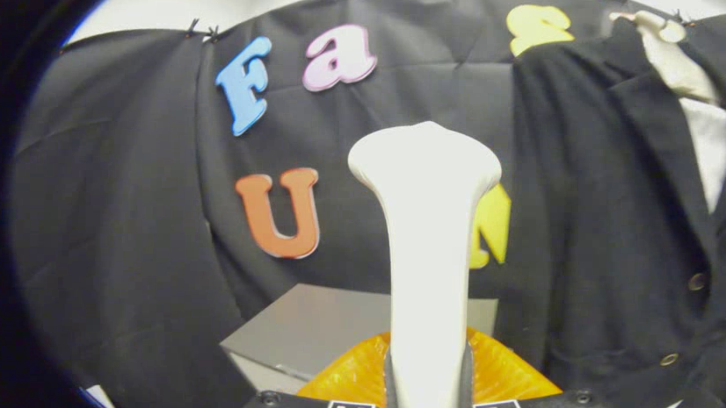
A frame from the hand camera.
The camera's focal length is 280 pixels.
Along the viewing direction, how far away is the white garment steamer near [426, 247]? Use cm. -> 12.2 cm from the camera.
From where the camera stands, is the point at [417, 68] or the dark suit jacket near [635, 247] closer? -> The dark suit jacket near [635, 247] sits closer.
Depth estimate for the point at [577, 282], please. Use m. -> It's roughly 0.184 m from the lens.
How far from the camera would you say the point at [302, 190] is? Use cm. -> Somewhere near 75.2 cm.
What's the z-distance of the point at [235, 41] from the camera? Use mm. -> The camera is 727 mm from the point at [235, 41].
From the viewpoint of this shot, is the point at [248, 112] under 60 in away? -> Yes.
